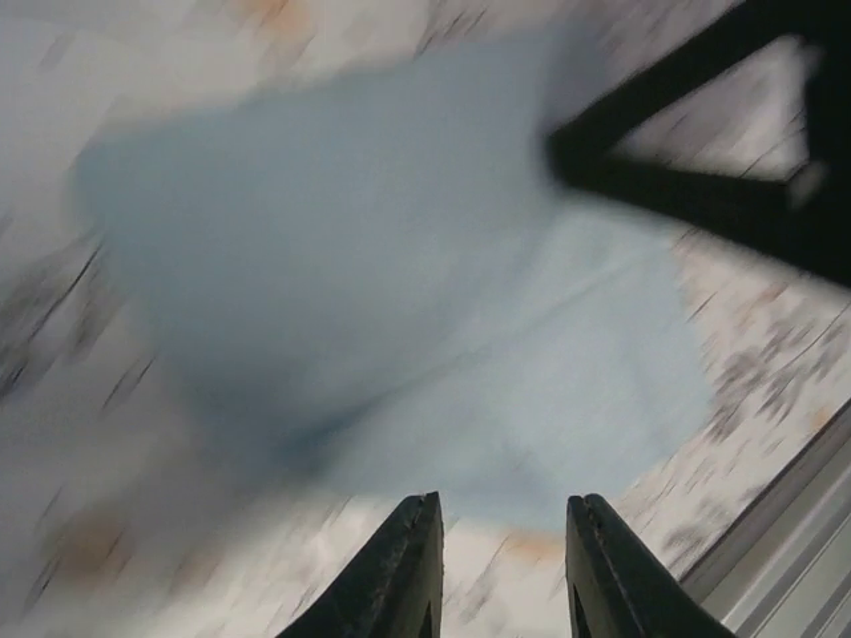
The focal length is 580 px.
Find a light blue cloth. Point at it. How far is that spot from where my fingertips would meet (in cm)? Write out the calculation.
Where the fingertips would meet: at (504, 525), depth ≈ 9.5 cm
Light blue cloth: at (414, 311), depth ≈ 14.0 cm
Forward = object depth − fingertip depth = 14.0 − 9.5 = 4.5 cm
Right of the fingertips ≈ -2.1 cm
Down from the fingertips ≈ -3.6 cm
Distance = √(forward² + right² + down²) = √(4.5² + (-2.1)² + (-3.6)²) = 6.1 cm
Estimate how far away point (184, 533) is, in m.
0.116
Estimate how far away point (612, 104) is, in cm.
13.4
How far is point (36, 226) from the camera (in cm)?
10.2
